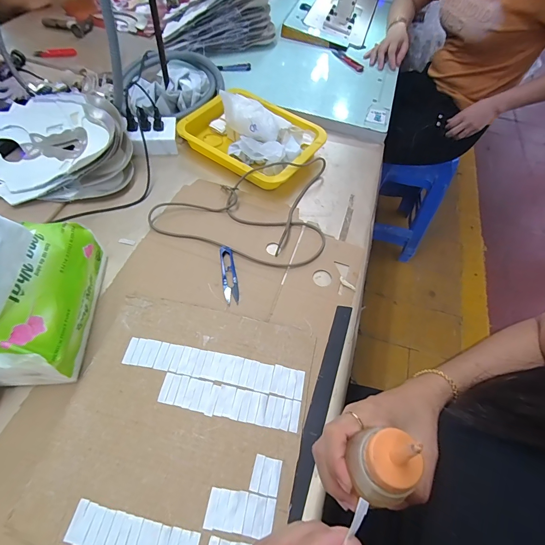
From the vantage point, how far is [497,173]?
181.4 centimetres

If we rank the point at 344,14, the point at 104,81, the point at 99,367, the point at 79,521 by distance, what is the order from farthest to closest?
the point at 344,14, the point at 104,81, the point at 99,367, the point at 79,521

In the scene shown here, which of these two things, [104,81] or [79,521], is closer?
[79,521]

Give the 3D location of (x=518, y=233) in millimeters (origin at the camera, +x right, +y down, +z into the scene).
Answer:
(1206, -193, 1595)

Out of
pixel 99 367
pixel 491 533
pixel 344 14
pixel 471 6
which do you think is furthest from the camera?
pixel 344 14

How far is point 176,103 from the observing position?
67.1 cm

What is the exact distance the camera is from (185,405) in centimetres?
40.1

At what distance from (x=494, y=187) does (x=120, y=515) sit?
208.2cm

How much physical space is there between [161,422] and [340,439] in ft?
0.777

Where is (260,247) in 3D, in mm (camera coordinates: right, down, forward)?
(-20, -42, 541)

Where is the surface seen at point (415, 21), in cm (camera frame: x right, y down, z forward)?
(52.7, -92.4, 119.7)

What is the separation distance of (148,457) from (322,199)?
19.09 inches

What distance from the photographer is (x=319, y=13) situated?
929mm

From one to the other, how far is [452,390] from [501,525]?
0.122 metres

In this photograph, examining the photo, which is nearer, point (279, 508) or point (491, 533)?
point (491, 533)

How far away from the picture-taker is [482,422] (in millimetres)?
229

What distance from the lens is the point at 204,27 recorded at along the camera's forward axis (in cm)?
75.2

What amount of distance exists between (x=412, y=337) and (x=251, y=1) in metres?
1.163

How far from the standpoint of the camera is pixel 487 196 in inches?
67.66

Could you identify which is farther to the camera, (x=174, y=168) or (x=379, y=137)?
(x=379, y=137)

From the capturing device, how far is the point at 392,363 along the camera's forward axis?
3.927 ft

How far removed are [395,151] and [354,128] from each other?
1.184 ft

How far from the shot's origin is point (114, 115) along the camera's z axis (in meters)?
0.590
